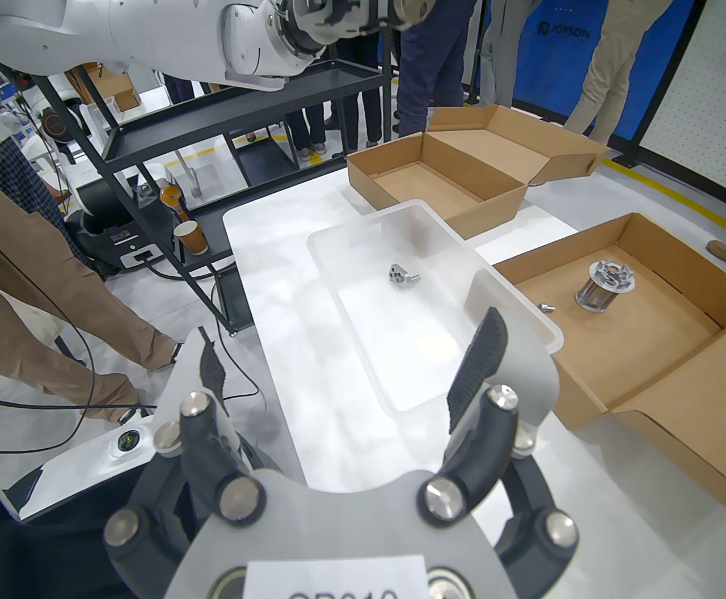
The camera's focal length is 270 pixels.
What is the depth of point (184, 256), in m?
0.920
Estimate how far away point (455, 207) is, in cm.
56.8
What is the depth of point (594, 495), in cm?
25.7
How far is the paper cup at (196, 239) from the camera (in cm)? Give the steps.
Physical span ≈ 11.6 cm
Edge pixels: (181, 223), (206, 250)
Span in the image = sqrt((206 - 181)^2 + (250 - 223)^2) = 37 px
Depth = focal length * physical span / span in the image = 270 * 11.6 / 37 = 84.6 cm
